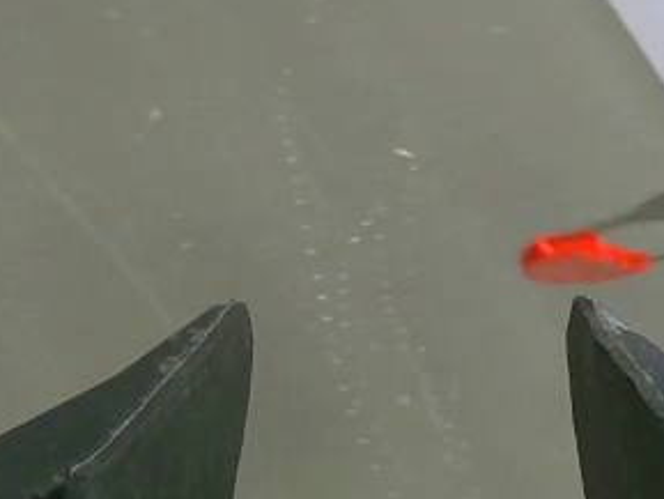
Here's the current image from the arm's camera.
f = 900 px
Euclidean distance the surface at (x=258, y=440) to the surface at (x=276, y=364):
1.6 inches
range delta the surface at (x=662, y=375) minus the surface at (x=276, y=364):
-13.8 inches
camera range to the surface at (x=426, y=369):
19.7 inches
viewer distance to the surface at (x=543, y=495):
19.7 inches
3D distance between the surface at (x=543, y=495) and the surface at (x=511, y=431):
1.5 inches
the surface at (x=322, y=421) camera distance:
17.9 inches
